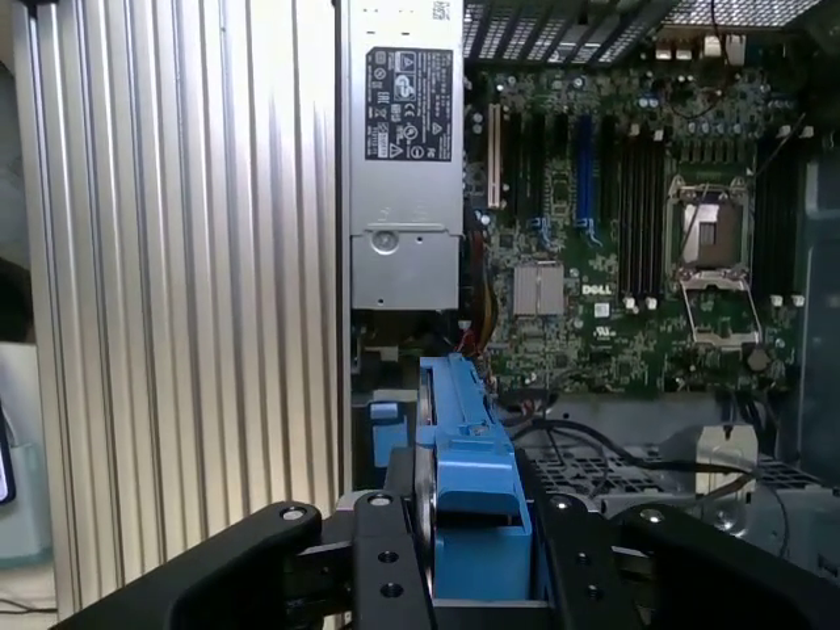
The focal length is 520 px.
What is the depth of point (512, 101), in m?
0.448
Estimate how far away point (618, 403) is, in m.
0.486
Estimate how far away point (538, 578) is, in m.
0.103
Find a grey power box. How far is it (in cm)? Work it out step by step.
Pixel: (403, 53)
Opposite edges: (343, 154), (461, 154)
Size in pixels = 461 - 343 = 118 px
Actual size ≈ 6.9 cm
Distance = focal length · actual size / size in pixels = 520 · 6.9 / 118 = 30.4 cm
